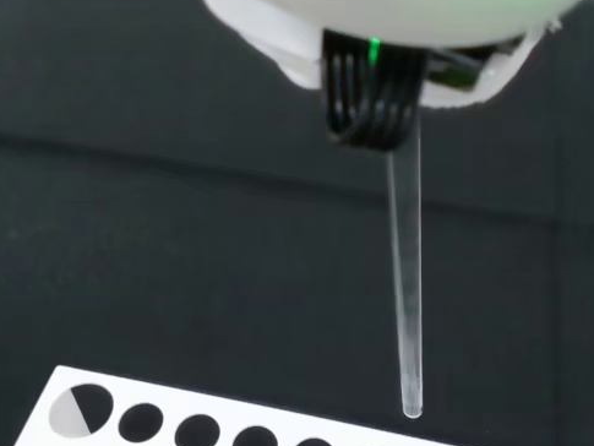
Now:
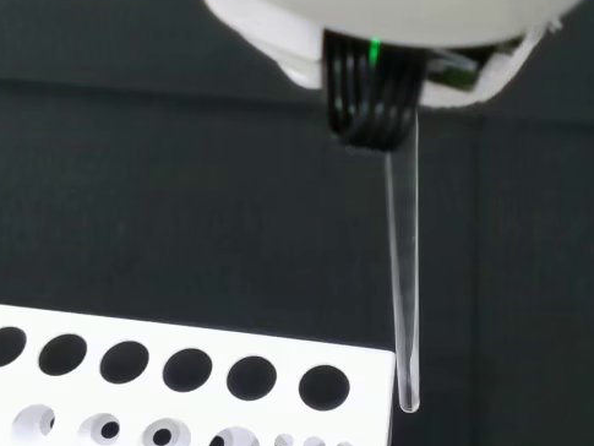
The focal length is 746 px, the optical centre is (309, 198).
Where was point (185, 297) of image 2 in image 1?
[280, 377]
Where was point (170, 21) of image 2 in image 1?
[259, 105]
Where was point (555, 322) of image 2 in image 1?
out of view
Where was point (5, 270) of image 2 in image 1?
[109, 337]
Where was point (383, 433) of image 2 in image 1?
out of view
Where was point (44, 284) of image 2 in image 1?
[146, 354]
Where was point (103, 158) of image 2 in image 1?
[199, 234]
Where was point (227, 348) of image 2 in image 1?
[350, 441]
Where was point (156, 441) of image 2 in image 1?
out of view
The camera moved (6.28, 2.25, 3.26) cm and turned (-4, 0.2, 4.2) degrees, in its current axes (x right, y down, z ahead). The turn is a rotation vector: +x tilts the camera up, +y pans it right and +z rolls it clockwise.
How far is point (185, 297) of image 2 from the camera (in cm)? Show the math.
In image 1: (280, 377)
Lens distortion: small
Corrected for the turn = (280, 377) rotated by (4, -0.2, -4.2) degrees = (289, 325)
Parallax in x = 289 − 185 = 104 px
Pixels from centre = 289 − 309 = -20 px
Depth = (focal length × move right − pixels from centre × move ahead) ÷ parallax = (746 × 6.28 − (-20) × 3.26) ÷ 104 = (4684.88 − (-65.2)) ÷ 104 = 4750.08 ÷ 104 = 45.7 cm
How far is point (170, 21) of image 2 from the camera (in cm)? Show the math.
In image 1: (259, 105)
Lens distortion: small
Corrected for the turn = (259, 105) rotated by (4, -0.2, -4.2) degrees = (247, 56)
Parallax in x = 247 − 170 = 77 px
Pixels from centre = 247 − 309 = -62 px
Depth = (focal length × move right − pixels from centre × move ahead) ÷ parallax = (746 × 6.28 − (-62) × 3.26) ÷ 77 = (4684.88 − (-202.12)) ÷ 77 = 4887 ÷ 77 = 63.5 cm
